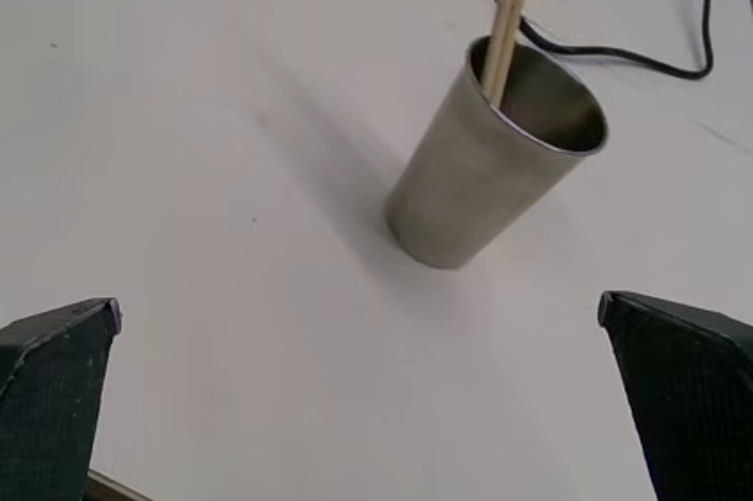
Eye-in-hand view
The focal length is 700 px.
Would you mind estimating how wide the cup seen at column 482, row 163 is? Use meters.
0.051 m.
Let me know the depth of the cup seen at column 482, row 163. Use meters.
0.253 m.
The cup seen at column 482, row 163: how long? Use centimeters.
9.5 cm.
